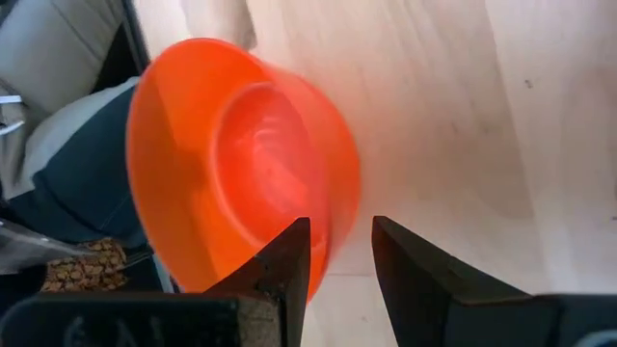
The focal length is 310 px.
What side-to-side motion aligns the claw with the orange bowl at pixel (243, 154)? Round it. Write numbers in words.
left by five centimetres

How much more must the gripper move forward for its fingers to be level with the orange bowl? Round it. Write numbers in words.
six centimetres

